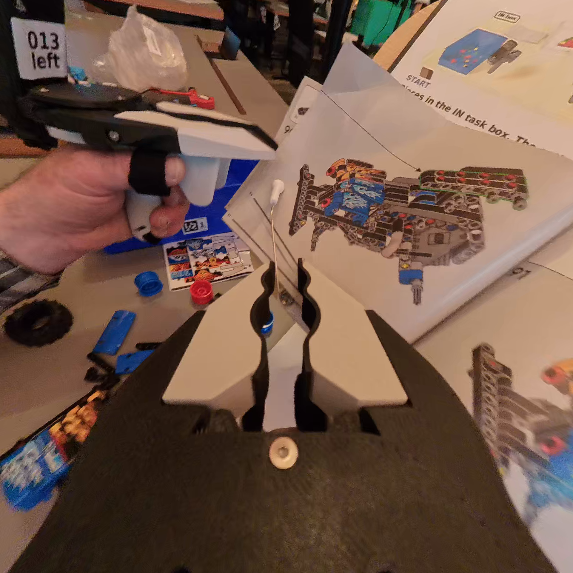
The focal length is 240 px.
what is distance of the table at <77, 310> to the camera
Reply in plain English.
It's 31.6 cm away.

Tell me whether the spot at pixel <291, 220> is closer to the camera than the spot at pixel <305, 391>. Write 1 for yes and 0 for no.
1

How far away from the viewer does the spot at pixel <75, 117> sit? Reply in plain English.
About 14.3 cm.

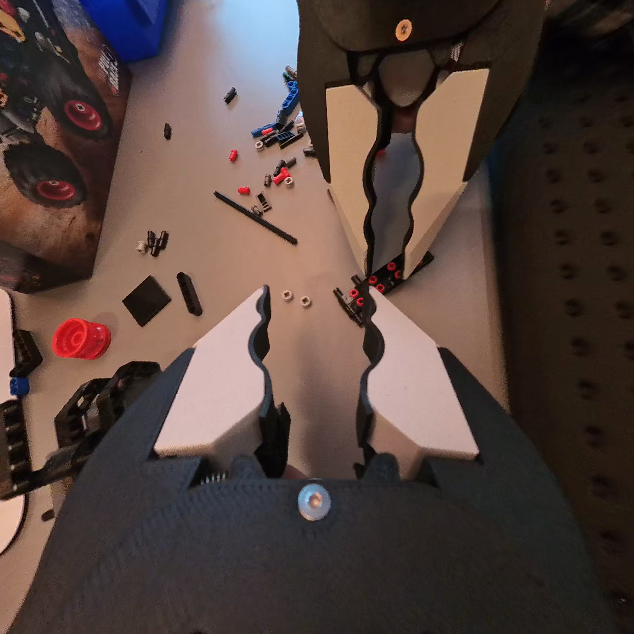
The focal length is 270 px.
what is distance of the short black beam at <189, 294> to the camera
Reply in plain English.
It's 20.8 cm away.

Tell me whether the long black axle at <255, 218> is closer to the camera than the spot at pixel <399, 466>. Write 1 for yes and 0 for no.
0

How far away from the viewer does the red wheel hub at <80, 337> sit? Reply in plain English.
About 21.1 cm.

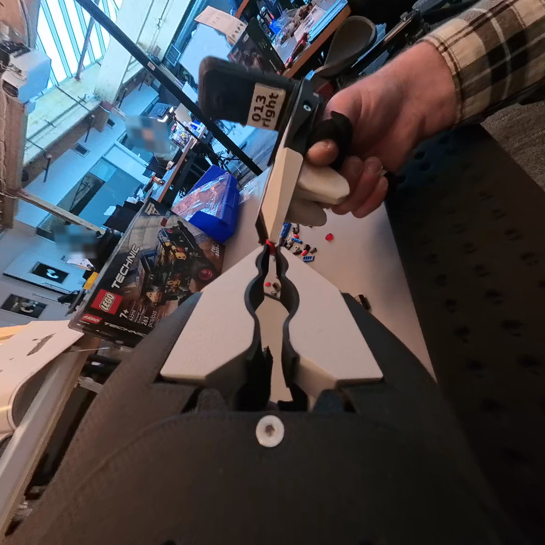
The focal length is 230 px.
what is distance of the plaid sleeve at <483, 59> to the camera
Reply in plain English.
It's 17.7 cm away.

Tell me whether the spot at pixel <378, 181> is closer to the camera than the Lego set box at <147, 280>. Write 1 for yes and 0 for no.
1

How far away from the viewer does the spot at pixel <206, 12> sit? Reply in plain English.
About 157.2 cm.

